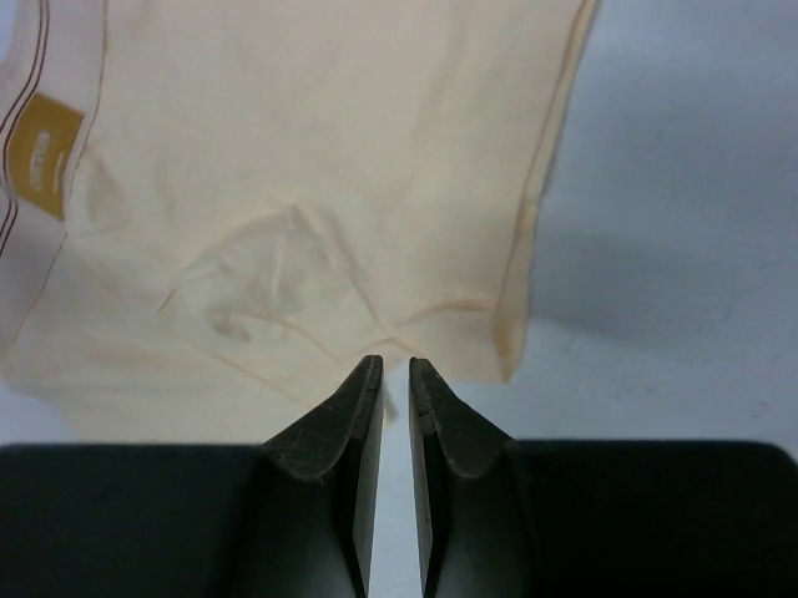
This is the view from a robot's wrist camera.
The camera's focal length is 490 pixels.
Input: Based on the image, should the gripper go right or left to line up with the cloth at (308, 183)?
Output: left
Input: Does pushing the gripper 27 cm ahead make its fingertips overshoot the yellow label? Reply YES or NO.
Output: YES
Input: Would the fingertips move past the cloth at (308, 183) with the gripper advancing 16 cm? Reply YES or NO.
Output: YES
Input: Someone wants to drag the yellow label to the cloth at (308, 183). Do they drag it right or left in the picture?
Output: right
